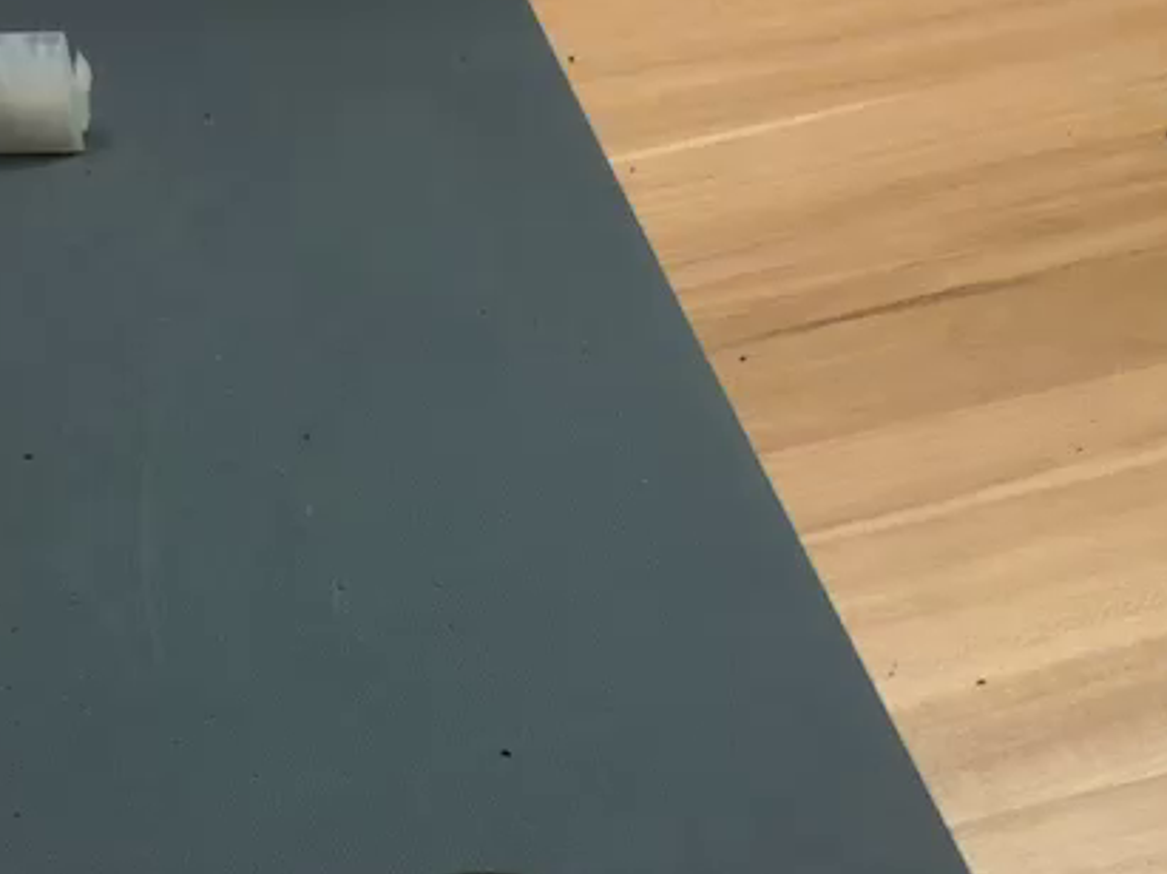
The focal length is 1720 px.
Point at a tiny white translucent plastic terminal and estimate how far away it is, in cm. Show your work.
Pixel: (15, 83)
Opposite edges: (18, 32), (18, 151)
Size in the image = 151 - 32 = 119 px
Physical size ≈ 2.5 cm
Distance from the camera = focal length · physical size / size in the image = 1720 · 2.5 / 119 = 36.1 cm
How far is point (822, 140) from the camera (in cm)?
37.8
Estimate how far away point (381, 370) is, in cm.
34.2
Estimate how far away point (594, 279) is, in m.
0.355
